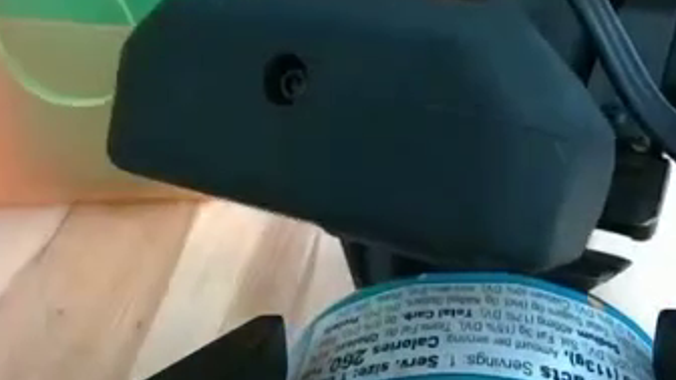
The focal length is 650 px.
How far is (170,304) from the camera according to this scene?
189mm

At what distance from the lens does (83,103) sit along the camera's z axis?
0.679ft

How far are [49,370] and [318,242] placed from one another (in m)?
0.086

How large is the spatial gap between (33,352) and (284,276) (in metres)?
0.069

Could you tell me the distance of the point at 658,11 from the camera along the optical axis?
0.392 feet

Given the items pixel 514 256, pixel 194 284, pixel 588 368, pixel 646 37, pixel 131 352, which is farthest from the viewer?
pixel 194 284

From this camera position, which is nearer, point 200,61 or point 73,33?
point 200,61

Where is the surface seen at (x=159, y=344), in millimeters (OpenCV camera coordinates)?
(-46, 41, 177)

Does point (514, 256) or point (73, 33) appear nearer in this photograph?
point (514, 256)

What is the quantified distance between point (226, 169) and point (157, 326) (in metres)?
0.129

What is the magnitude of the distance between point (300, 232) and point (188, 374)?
13.7cm

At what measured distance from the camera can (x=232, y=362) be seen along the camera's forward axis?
0.087m

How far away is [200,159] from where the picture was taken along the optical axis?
0.066m

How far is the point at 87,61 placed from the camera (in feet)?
0.676

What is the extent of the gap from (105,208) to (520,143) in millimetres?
184

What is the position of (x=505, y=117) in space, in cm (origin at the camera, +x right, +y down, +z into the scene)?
(1.5, -0.6, 5.6)

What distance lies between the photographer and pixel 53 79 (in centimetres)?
20.4

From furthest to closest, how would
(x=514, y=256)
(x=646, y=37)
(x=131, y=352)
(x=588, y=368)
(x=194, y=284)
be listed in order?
(x=194, y=284), (x=131, y=352), (x=646, y=37), (x=588, y=368), (x=514, y=256)

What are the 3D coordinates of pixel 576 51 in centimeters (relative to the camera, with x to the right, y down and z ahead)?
(4.3, -2.5, 11.5)

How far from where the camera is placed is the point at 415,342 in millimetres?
94

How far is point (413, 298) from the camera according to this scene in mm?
99
